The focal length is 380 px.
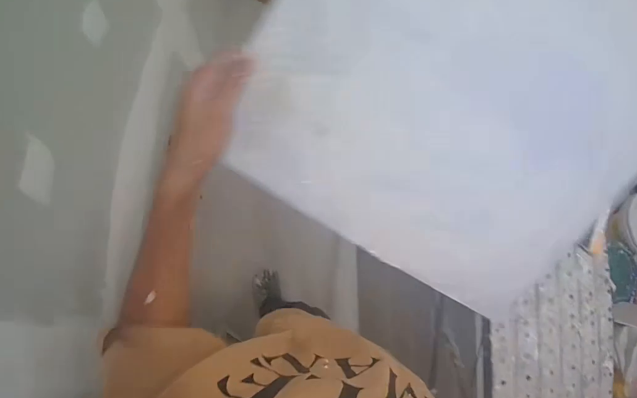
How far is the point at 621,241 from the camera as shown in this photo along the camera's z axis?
119.5 cm

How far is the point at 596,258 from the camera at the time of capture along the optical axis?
0.75 meters

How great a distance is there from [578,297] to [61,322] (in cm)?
134.8

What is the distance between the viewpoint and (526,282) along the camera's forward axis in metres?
0.42

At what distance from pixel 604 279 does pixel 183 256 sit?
934 mm

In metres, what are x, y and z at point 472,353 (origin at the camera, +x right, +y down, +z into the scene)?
(0.316, 0.330, 0.708)

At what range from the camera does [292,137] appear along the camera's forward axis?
36.8 centimetres

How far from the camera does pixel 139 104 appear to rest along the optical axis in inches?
39.86

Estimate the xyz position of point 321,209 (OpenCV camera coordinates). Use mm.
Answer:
(3, 11, 403)

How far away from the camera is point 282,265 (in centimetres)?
159.6

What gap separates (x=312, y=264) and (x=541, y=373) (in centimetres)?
100.4

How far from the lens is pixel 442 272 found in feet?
1.40

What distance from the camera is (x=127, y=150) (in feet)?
3.20

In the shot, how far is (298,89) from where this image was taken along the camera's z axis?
345mm

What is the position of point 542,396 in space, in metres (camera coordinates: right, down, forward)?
(0.493, 0.460, 0.671)
